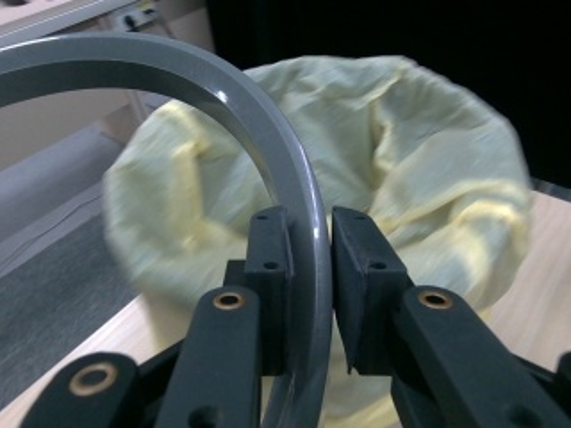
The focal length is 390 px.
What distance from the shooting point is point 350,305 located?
8.5 centimetres

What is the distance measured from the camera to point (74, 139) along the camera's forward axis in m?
2.08

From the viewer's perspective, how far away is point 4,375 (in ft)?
3.69

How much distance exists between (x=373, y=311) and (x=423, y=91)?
253 millimetres

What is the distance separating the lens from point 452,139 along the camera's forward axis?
263mm

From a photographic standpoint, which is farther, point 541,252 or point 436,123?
point 541,252

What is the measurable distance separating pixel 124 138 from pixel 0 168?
0.65 metres

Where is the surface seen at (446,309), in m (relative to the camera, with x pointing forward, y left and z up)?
(0.069, -0.029, -0.017)

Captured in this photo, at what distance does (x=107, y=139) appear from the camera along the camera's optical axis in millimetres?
2045

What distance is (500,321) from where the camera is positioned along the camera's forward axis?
438mm

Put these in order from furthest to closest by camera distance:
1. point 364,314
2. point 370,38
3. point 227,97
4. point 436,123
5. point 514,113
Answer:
point 370,38 > point 514,113 > point 436,123 > point 227,97 > point 364,314

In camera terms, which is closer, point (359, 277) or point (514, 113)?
point (359, 277)

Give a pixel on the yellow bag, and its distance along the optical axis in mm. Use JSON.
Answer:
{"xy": [425, 152], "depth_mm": 272}

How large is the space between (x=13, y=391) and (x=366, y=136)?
50.56 inches

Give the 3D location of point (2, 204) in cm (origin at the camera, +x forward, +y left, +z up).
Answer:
(172.8, 129.1, 4.5)

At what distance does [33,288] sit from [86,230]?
28.9 cm

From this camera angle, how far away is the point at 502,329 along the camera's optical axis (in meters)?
0.43

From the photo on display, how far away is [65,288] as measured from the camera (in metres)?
1.34
